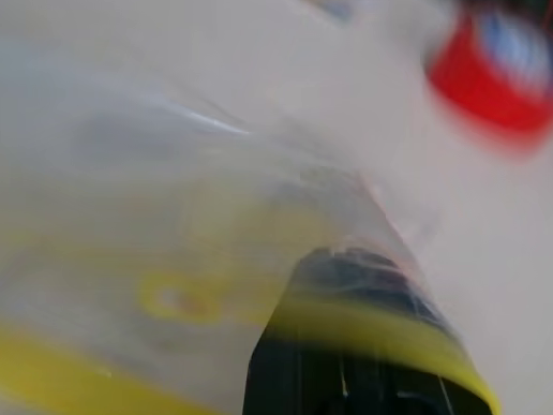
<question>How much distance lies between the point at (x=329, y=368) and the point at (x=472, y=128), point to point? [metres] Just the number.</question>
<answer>0.291</answer>
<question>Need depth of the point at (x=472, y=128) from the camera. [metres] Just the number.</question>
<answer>0.304</answer>
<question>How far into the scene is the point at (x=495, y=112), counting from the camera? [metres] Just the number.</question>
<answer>0.296</answer>
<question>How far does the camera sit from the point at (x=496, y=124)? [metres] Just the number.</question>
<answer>0.301</answer>
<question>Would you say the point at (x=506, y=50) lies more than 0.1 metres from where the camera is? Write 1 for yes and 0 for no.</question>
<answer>1</answer>
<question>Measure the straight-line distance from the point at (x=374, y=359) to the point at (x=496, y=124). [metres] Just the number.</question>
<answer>0.293</answer>
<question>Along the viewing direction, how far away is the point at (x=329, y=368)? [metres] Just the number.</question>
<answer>0.060</answer>
